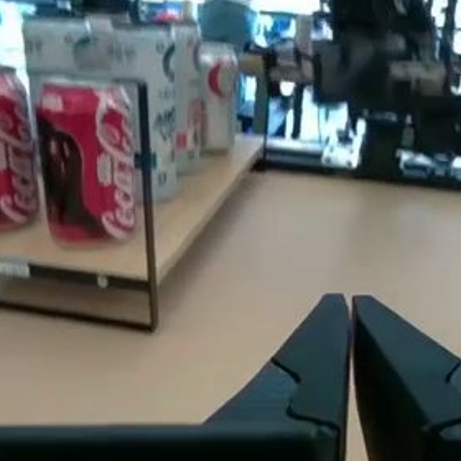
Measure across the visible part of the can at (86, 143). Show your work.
Actual size ≈ 11.8 cm
Edges: (80, 80), (96, 242)
Size in the image = √((96 − 80)² + (242 − 80)²) = 163 px
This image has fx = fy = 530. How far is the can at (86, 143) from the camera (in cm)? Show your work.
Distance from the camera = focal length × actual size ÷ size in the image = 530 × 11.8 ÷ 163 = 38.4 cm
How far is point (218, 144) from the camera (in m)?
0.660
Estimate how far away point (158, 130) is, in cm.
47.7
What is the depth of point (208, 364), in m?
0.367
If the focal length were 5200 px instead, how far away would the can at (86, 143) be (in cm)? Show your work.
Distance from the camera = focal length × actual size ÷ size in the image = 5200 × 11.8 ÷ 163 = 376.4 cm
